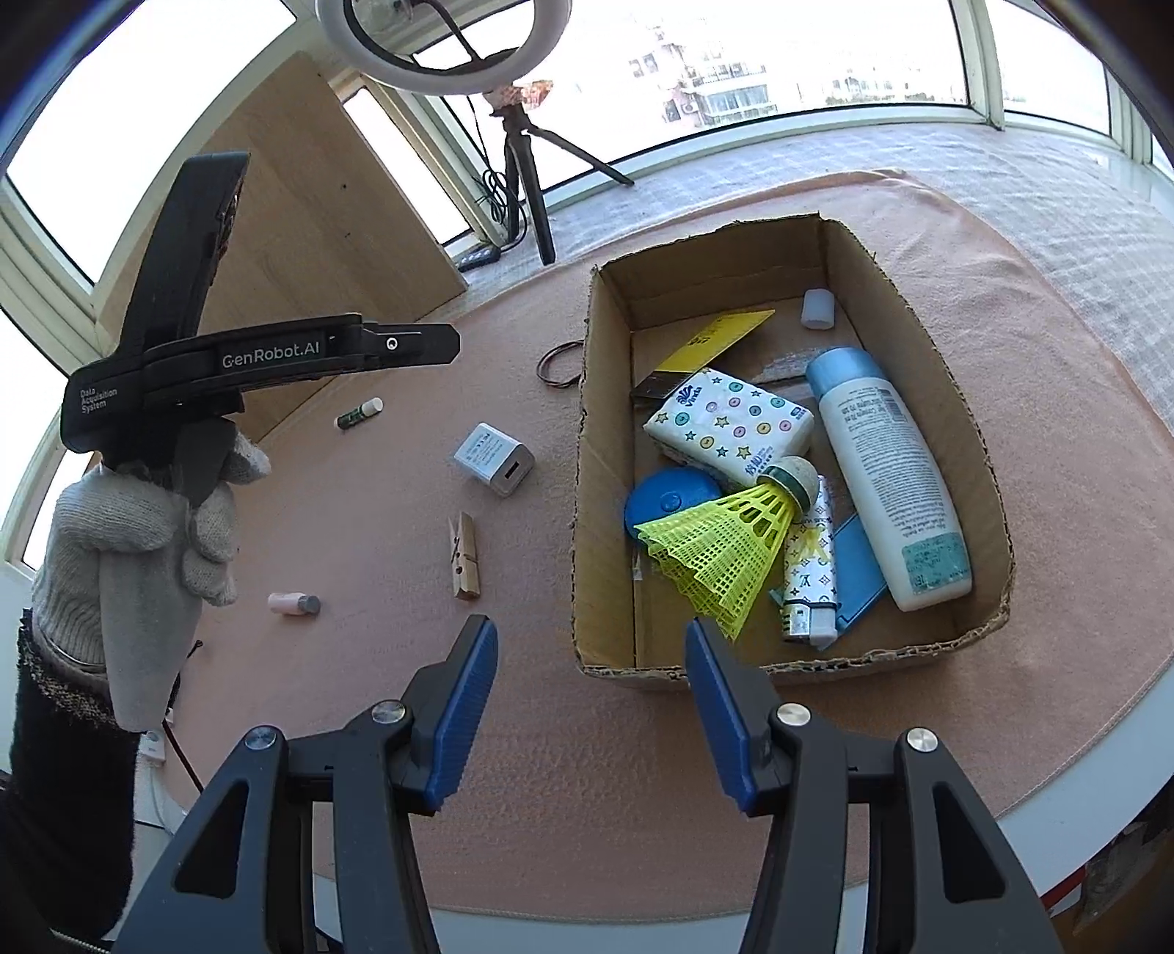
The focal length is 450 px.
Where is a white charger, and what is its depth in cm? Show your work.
Location: (494, 459)
Endpoints: (478, 479), (510, 437)
Size in the image = √((510 - 478)² + (479 - 437)²) = 53 px
True size ≈ 3.4 cm
Distance = focal length × true size / size in the image = 450 × 3.4 / 53 = 28.9 cm
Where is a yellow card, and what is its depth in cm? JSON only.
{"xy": [723, 335], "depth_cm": 25.9}
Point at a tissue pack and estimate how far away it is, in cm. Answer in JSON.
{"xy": [727, 423], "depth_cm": 21.6}
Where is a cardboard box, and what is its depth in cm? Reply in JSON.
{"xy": [595, 456], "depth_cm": 21.7}
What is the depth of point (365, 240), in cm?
42.2
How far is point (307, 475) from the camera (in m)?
0.46
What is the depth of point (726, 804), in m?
0.16
